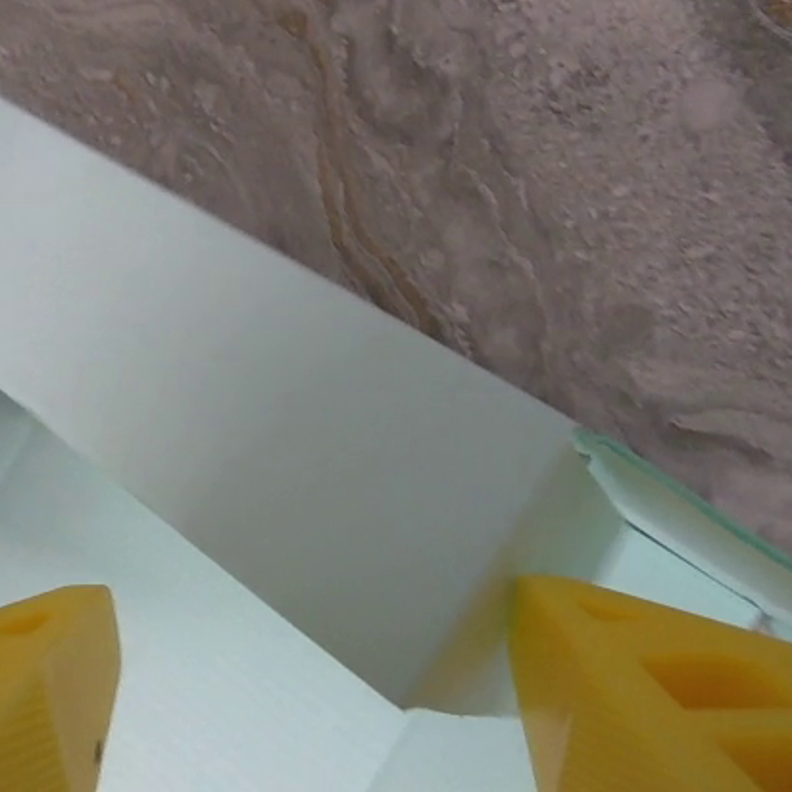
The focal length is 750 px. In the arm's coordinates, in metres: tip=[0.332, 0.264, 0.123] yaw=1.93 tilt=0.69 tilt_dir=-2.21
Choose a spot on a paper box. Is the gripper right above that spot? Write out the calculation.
Paper box: pixel (308, 498)
Spot straight below the gripper: (312, 615)
Gap right in the picture ≈ 0.000 m
Gap up in the picture ≈ 0.015 m
Picture right, in the arm's axes = (cos(yaw), sin(yaw)) = (cos(1.93), sin(1.93)) = (-0.352, 0.936)
Picture up, in the arm's axes = (-sin(yaw), cos(yaw)) = (-0.936, -0.352)
Move = gap right * picture right + gap up * picture up = 0.000 * (-0.352, 0.936) + 0.015 * (-0.936, -0.352) = (-0.014, -0.005) m
Target = tip + move = (0.332, 0.264) + (-0.014, -0.005) = (0.318, 0.259) m
Length of the move = sqrt((-0.014)^2 + (-0.005)^2) = 0.015 m
Lined up (within 0.02 m)? 0.015 < 0.02, so yes
